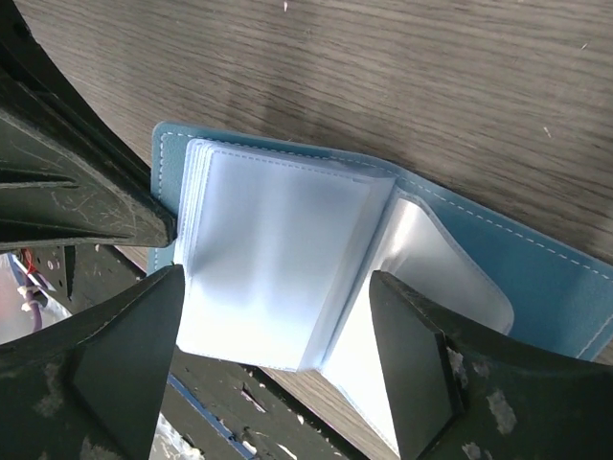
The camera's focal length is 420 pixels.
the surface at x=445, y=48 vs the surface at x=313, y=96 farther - The surface at x=313, y=96.
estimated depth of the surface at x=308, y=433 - 21.4 cm.
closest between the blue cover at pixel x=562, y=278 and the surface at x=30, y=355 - The surface at x=30, y=355.
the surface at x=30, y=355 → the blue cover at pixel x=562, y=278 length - 13.3 cm.
